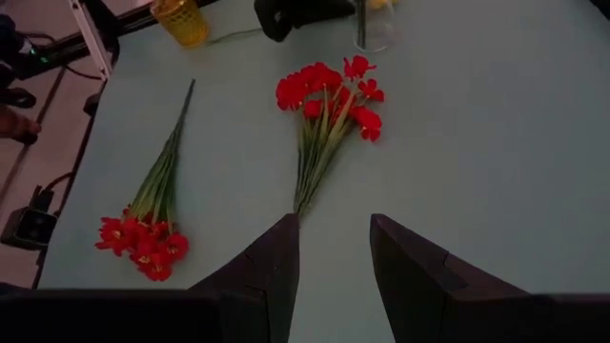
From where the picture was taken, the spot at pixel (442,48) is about 0.380m away.
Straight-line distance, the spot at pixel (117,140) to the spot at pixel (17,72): 0.436m.
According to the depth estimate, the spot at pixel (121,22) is 0.630m from the camera.
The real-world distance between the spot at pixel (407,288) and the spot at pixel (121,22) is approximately 0.767m.
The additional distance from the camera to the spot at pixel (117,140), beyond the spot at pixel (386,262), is 0.398m.
